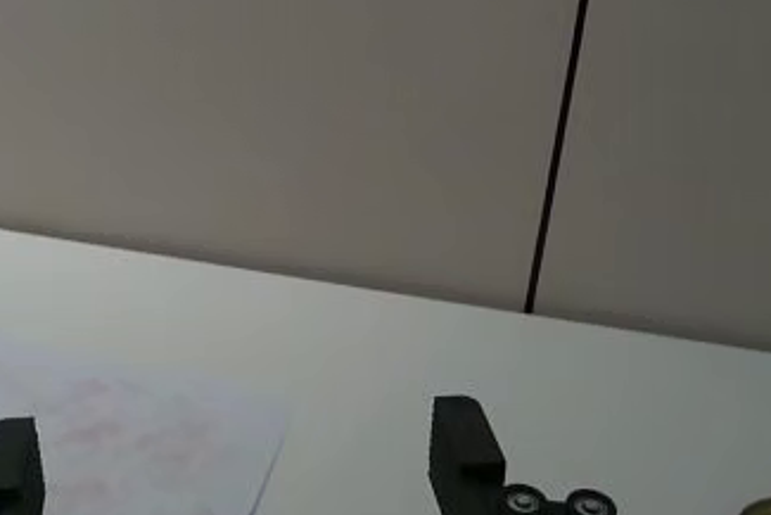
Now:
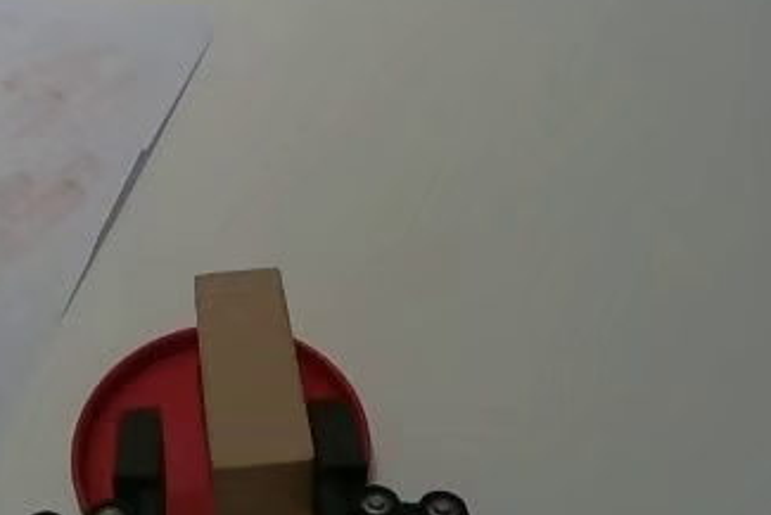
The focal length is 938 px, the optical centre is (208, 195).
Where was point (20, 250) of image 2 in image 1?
out of view
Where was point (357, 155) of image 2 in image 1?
out of view
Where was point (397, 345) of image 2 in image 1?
out of view
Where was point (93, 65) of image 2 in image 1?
[203, 435]
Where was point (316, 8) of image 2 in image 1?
[369, 403]
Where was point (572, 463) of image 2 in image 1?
out of view
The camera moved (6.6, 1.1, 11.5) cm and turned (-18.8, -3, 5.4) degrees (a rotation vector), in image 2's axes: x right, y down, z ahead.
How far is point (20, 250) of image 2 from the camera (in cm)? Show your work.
Same point in image 1: out of view, so can't triangulate
Estimated depth ~ 26.9 cm
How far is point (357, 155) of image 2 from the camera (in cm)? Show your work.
Same point in image 1: out of view, so can't triangulate
Estimated depth ~ 29.0 cm
